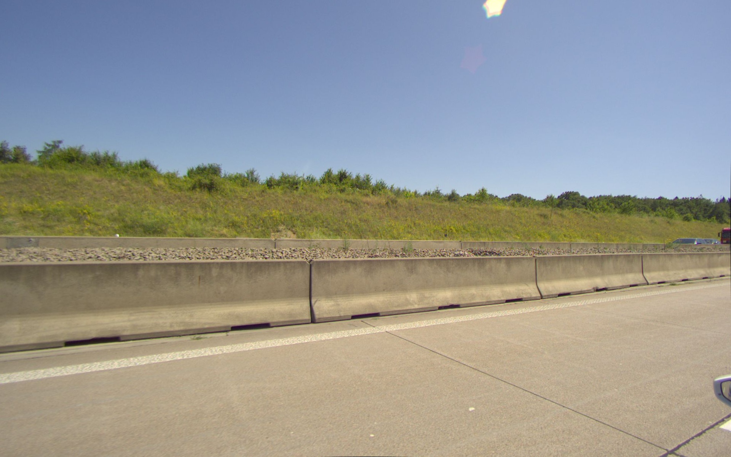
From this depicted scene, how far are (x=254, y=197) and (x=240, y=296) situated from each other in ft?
94.3

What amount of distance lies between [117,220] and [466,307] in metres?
25.9

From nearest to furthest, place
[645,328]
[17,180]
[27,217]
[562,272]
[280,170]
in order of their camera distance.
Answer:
[645,328]
[562,272]
[27,217]
[17,180]
[280,170]

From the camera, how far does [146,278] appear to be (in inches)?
209

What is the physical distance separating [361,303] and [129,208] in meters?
26.2

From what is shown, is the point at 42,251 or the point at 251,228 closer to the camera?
the point at 42,251

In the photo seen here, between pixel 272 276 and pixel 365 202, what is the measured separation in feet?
110

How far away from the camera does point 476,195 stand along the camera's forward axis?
5358 cm

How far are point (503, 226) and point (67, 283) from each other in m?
45.8

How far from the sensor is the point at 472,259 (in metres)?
8.42

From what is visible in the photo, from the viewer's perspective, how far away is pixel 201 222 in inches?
1097

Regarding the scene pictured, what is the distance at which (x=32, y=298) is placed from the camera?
4712 millimetres

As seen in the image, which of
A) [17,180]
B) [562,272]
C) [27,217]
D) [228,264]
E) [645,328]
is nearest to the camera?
[228,264]

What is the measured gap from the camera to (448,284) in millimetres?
7997

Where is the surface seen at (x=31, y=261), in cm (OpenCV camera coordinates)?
(-435, 37, 483)

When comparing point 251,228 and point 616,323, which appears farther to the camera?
point 251,228

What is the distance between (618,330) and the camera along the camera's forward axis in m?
6.03

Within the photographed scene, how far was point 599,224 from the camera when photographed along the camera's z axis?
62705 millimetres

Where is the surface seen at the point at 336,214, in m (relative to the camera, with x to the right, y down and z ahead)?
(-3.01, -1.53, 35.54)

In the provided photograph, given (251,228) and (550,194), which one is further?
(550,194)

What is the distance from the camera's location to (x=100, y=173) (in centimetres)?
2882

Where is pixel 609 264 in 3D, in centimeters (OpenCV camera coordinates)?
(750, 98, 1166)

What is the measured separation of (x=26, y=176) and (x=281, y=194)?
18059mm
